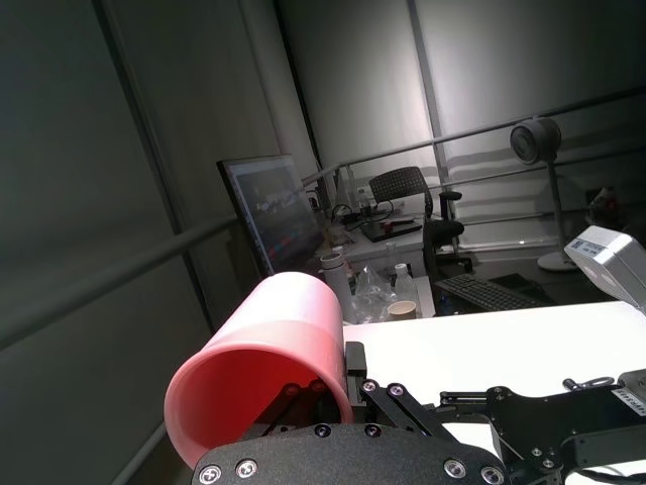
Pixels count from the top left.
I need the actual distance from the spot at pixel <634, 168> to the swivel chair @ <410, 192>, not the on-screen one. Round it. Answer in a sentence. Write "absent" for anything that's not in the picture.
Answer: I'd say 148 cm.
Find the keyboard and give the pixel. Write "absent" for anything that's not in the picture.
Answer: <490, 294>
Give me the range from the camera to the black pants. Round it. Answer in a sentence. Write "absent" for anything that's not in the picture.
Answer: absent
Ranking the spot at pixel <409, 259> and the monitor by distance from the camera, which comes out farther? Answer in a sentence. Write "absent" for anything that's not in the picture.
Answer: The spot at pixel <409, 259> is deeper.
